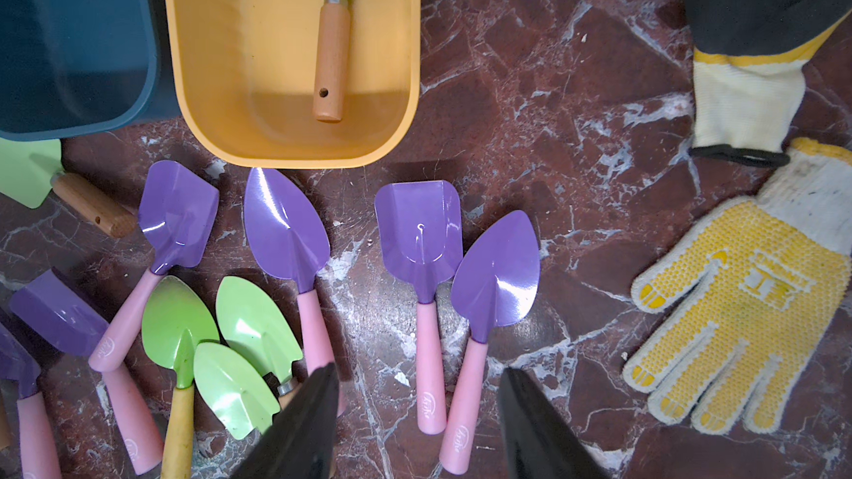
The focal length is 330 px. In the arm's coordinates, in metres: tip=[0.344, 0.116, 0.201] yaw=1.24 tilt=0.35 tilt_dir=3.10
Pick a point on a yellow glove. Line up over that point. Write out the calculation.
Yellow glove: pixel (761, 259)
Going straight down, the gripper lands at: (441, 228)
Offset right in the picture: about 0.249 m
Offset up in the picture: about -0.018 m
Picture right, in the arm's axes = (cos(yaw), sin(yaw)) = (cos(1.24), sin(1.24)) = (0.325, 0.946)
Picture up, in the arm's axes = (-sin(yaw), cos(yaw)) = (-0.946, 0.325)
Move = offset right * picture right + offset up * picture up = 0.249 * (0.325, 0.946) + (-0.018) * (-0.946, 0.325) = (0.098, 0.230) m
New position = tip + move = (0.344, 0.116) + (0.098, 0.230) = (0.442, 0.346) m
Distance to move = sqrt(0.098^2 + 0.230^2) = 0.250 m
Lined up to begin with (within 0.02 m)? 0.250 >= 0.02, so no
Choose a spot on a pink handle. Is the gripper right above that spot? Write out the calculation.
Pink handle: pixel (106, 359)
Going straight down, the gripper lands at: (441, 228)
Offset right in the picture: about -0.308 m
Offset up in the picture: about -0.120 m
Picture right, in the arm's axes = (cos(yaw), sin(yaw)) = (cos(1.24), sin(1.24)) = (0.325, 0.946)
Picture up, in the arm's axes = (-sin(yaw), cos(yaw)) = (-0.946, 0.325)
Move = offset right * picture right + offset up * picture up = -0.308 * (0.325, 0.946) + (-0.120) * (-0.946, 0.325) = (0.013, -0.330) m
New position = tip + move = (0.344, 0.116) + (0.013, -0.330) = (0.357, -0.214) m
Distance to move = sqrt(0.013^2 + (-0.330)^2) = 0.330 m
Lined up (within 0.02 m)? 0.330 >= 0.02, so no
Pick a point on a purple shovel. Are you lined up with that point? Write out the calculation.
Purple shovel: pixel (415, 208)
Going straight down, the gripper lands at: (441, 228)
Offset right in the picture: about -0.021 m
Offset up in the picture: about 0.016 m
Picture right, in the arm's axes = (cos(yaw), sin(yaw)) = (cos(1.24), sin(1.24)) = (0.325, 0.946)
Picture up, in the arm's axes = (-sin(yaw), cos(yaw)) = (-0.946, 0.325)
Move = offset right * picture right + offset up * picture up = -0.021 * (0.325, 0.946) + 0.016 * (-0.946, 0.325) = (-0.022, -0.015) m
New position = tip + move = (0.344, 0.116) + (-0.022, -0.015) = (0.322, 0.101) m
Distance to move = sqrt((-0.022)^2 + (-0.015)^2) = 0.027 m
Lined up (within 0.02 m)? 0.027 >= 0.02, so no
